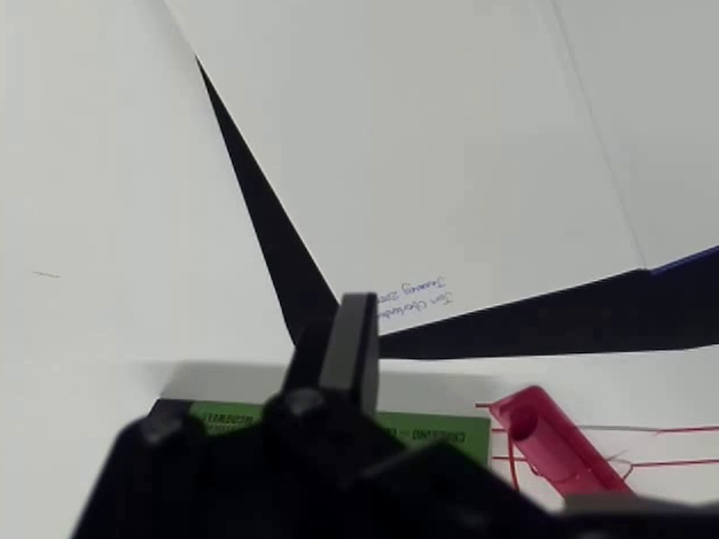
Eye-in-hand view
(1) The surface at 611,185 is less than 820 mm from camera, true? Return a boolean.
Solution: true
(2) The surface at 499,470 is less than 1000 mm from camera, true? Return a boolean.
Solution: true
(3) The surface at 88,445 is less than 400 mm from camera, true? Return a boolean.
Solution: false
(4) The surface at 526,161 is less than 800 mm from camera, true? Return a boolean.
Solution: true
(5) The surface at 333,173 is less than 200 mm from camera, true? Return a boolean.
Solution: false
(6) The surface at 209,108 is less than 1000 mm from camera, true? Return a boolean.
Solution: true
